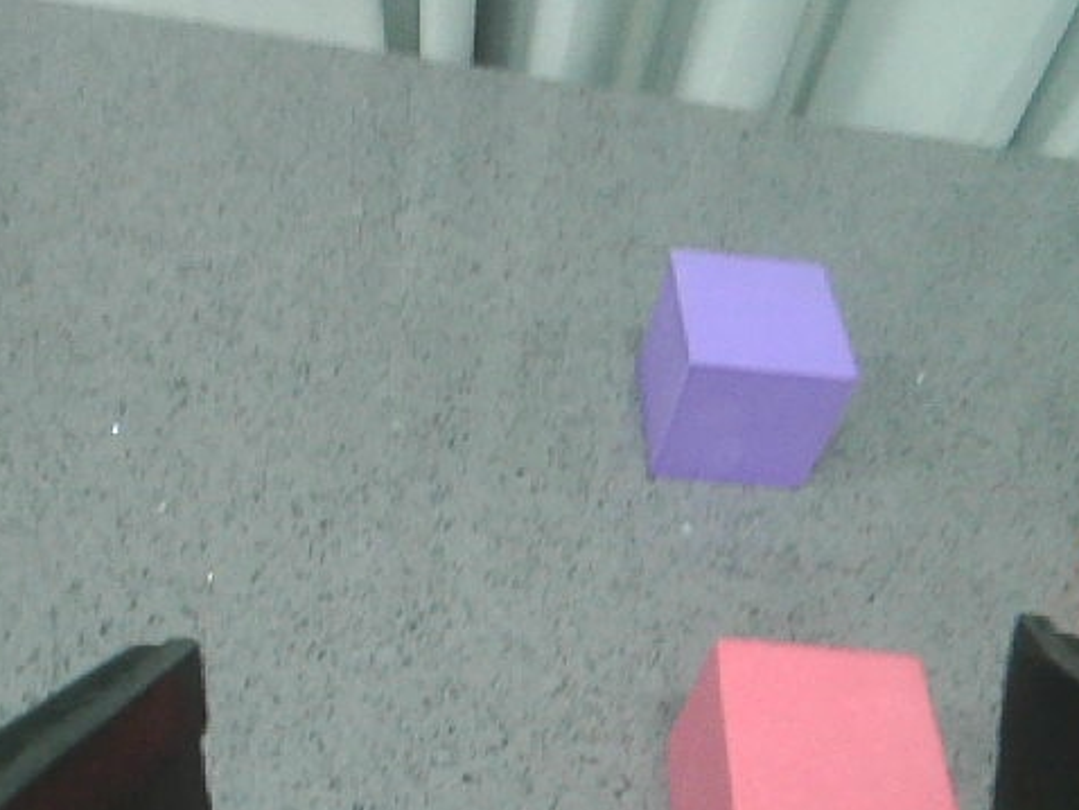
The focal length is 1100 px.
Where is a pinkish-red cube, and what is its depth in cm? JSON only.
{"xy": [811, 790], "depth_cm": 27.4}
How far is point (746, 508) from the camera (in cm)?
41.1
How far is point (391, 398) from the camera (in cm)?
41.5
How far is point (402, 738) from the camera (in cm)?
32.5
